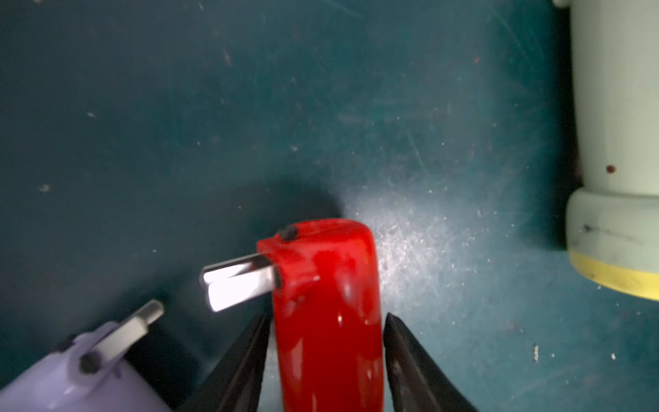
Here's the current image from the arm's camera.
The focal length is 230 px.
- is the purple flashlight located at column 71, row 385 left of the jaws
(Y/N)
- Y
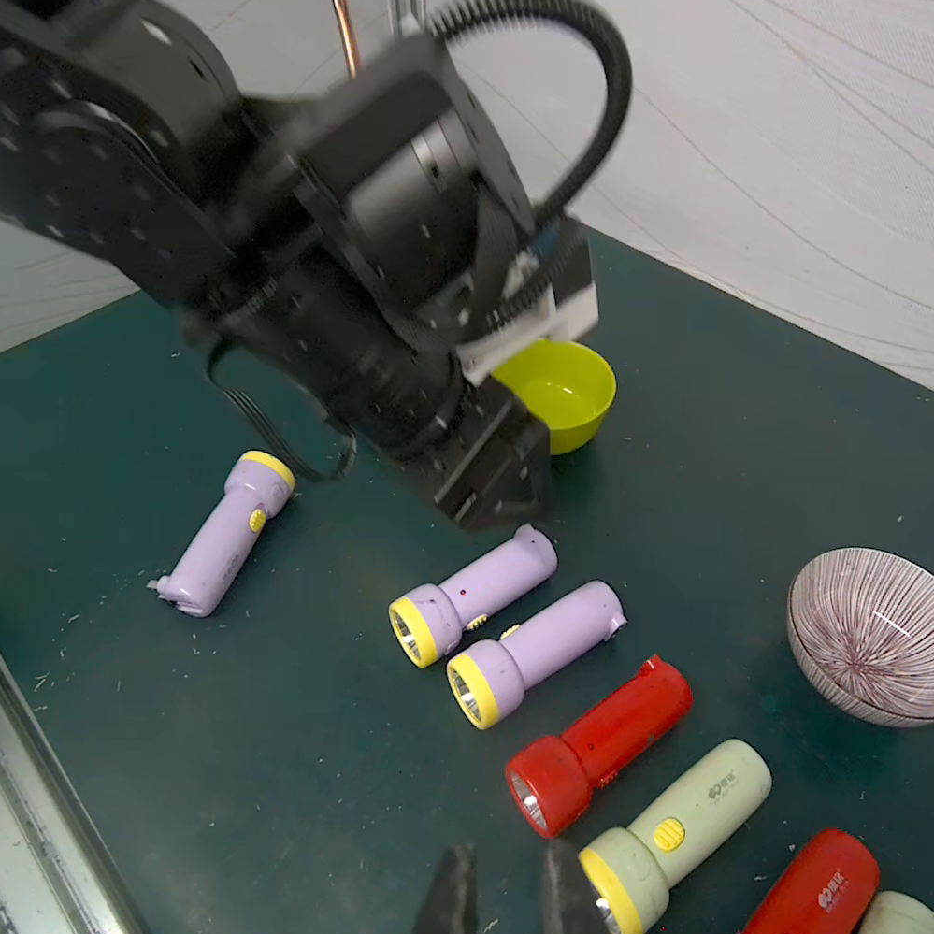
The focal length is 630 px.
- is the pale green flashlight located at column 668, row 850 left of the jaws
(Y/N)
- N
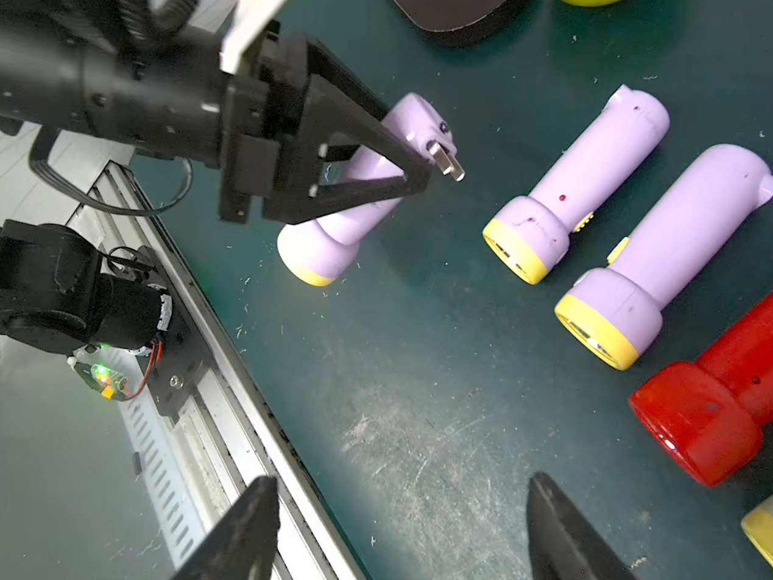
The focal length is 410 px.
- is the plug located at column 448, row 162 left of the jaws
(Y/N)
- N
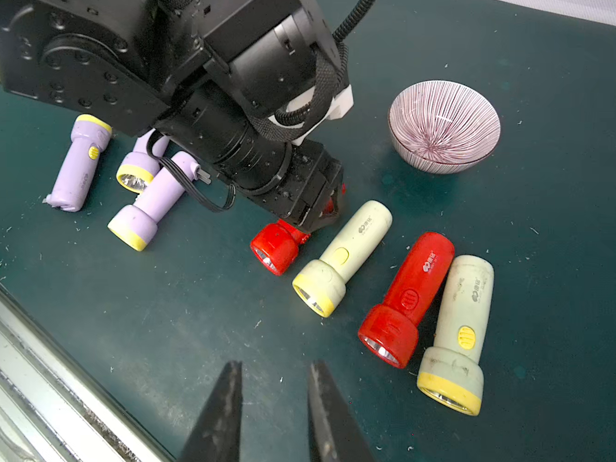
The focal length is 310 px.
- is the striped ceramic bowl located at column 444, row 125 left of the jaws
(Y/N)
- N
